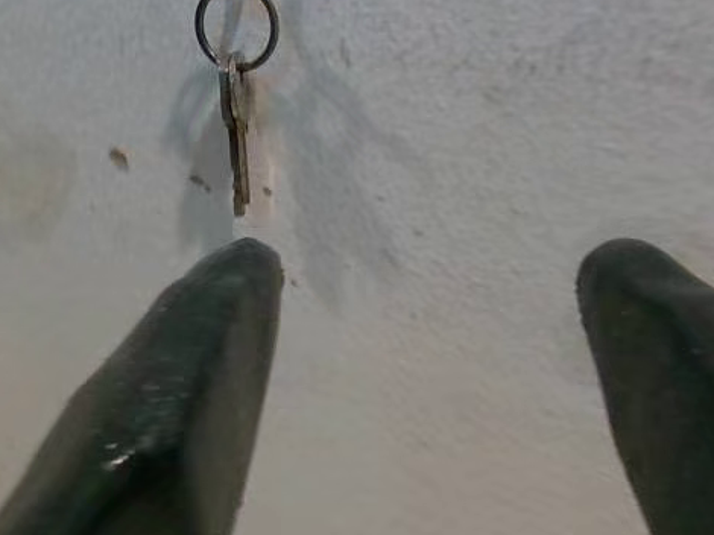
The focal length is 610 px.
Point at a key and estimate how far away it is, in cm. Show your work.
Position in the image: (234, 94)
Edges: (230, 59), (246, 205)
Apparent size = sqrt((246 - 230)^2 + (205 - 59)^2) = 147 px
Actual size ≈ 5.2 cm
Depth = focal length * actual size / apparent size = 610 * 5.2 / 147 = 21.6 cm
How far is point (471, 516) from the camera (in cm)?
23.7
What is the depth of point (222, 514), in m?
0.071
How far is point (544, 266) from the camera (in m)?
0.194
